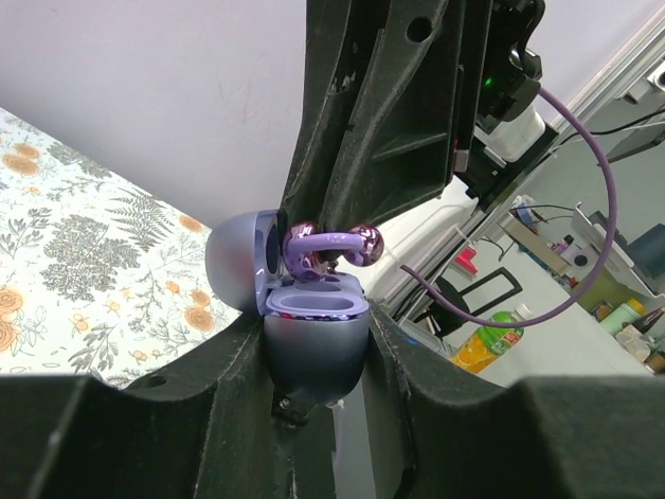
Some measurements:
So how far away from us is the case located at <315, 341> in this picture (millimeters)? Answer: Roughly 96 mm
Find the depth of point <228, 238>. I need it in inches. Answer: Roughly 3.9 in
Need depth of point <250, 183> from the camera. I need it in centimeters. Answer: Roughly 73.0 cm
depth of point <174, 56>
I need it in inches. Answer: Roughly 24.3 in
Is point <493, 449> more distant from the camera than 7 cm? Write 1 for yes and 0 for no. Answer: 0
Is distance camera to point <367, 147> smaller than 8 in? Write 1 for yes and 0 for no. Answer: 1
